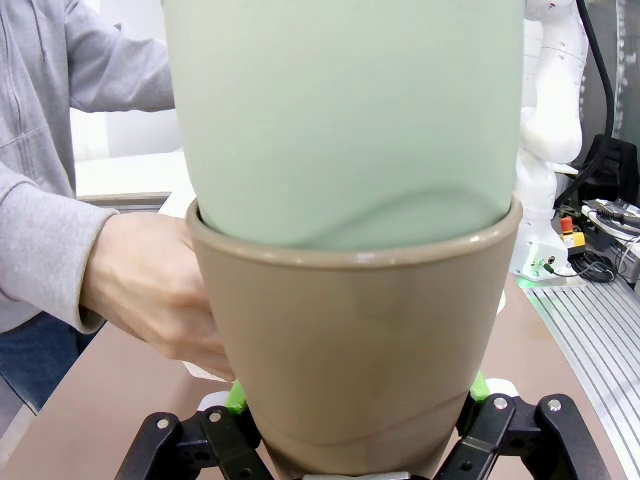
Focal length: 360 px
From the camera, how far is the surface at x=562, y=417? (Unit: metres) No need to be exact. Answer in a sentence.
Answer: Seen from the camera, the surface at x=562, y=417 lies at a depth of 0.08 metres.
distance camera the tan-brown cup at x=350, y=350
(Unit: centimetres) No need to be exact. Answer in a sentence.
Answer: Measured from the camera, the tan-brown cup at x=350, y=350 is 7 centimetres away.
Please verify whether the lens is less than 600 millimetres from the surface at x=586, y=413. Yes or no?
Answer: Yes
